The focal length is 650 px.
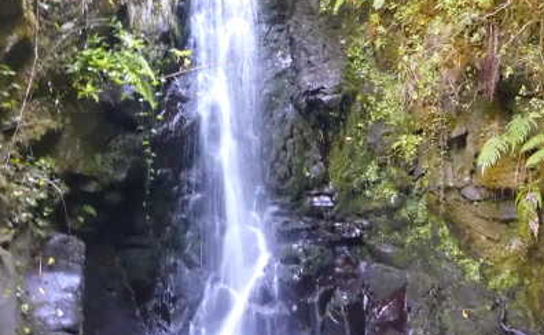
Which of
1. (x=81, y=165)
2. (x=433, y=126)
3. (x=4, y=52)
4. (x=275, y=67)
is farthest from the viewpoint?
(x=275, y=67)

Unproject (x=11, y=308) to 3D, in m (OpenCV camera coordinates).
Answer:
(-2.37, 1.28, 5.96)

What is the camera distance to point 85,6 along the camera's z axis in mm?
7065

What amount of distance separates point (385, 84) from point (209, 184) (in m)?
3.04

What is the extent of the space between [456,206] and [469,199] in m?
0.20

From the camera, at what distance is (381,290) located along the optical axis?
868cm

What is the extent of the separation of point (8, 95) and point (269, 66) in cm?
497

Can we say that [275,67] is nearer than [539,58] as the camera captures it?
No

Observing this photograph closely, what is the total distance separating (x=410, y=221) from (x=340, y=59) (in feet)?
9.49

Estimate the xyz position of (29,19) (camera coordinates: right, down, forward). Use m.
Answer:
(-2.42, -1.47, 6.49)

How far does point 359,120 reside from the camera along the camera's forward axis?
9.87 metres

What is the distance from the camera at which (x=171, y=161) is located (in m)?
9.37

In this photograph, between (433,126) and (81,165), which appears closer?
(81,165)

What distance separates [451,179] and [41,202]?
5.15 m

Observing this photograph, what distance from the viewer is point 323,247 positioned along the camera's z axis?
30.7 ft

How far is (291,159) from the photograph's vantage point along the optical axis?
1014cm

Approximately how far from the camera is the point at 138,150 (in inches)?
333

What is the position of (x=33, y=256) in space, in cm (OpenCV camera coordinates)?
(-238, 88, 654)

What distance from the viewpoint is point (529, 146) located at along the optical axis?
7.43 meters

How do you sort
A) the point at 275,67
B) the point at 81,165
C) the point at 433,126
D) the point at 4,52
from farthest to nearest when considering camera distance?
the point at 275,67
the point at 433,126
the point at 81,165
the point at 4,52

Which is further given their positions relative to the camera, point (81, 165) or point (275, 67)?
point (275, 67)

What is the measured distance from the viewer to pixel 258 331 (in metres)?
8.73

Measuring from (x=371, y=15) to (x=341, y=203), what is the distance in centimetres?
295
